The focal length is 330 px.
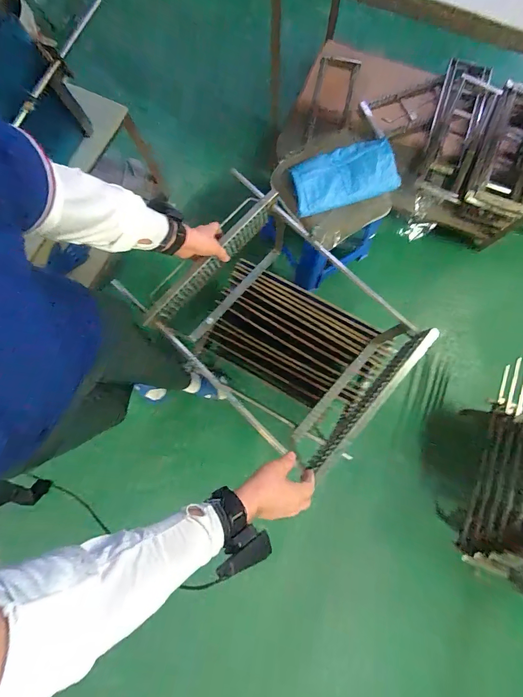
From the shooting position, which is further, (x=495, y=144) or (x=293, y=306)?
(x=495, y=144)

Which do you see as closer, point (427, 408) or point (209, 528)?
point (209, 528)

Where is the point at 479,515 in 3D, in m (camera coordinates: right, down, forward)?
(0.702, 0.518, 1.113)

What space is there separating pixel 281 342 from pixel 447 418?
85.3cm

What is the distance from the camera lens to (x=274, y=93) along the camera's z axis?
1276 mm

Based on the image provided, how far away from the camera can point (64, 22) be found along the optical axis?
5.697 ft

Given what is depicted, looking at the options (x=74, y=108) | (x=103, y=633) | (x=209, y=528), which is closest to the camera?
(x=103, y=633)

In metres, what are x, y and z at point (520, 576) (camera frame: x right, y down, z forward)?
(0.657, 0.560, 0.895)

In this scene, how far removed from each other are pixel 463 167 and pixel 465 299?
561 mm

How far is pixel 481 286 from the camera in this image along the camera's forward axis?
1.36m

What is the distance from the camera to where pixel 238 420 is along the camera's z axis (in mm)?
1401

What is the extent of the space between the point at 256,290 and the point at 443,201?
923mm

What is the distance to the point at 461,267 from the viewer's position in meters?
1.39

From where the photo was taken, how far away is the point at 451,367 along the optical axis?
140.3 centimetres

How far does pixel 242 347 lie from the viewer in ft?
3.18

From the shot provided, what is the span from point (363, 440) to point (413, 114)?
147.5cm

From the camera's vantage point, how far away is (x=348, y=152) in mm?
897

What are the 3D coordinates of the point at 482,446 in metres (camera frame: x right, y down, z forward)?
(0.808, 0.342, 1.229)

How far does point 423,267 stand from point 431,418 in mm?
668

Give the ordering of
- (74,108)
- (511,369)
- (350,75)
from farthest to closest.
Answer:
1. (350,75)
2. (511,369)
3. (74,108)

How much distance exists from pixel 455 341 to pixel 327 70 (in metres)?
1.39

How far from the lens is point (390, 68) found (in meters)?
1.34
